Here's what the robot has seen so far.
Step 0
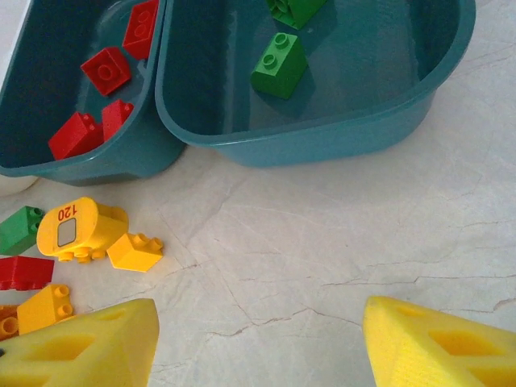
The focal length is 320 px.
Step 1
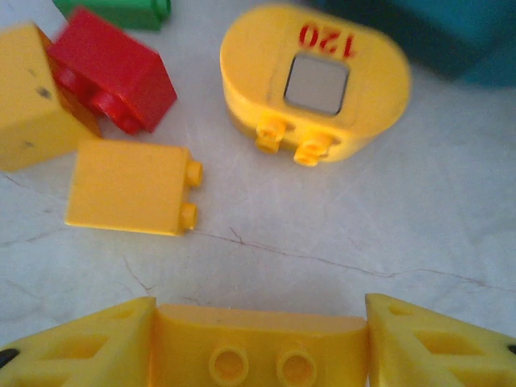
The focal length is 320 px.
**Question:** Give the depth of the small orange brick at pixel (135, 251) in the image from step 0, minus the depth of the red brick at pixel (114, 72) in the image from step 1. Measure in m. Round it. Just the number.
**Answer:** 0.11

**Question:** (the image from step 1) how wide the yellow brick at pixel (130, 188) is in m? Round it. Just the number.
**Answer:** 0.04

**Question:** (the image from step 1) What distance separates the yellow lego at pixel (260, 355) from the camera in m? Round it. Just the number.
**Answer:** 0.07

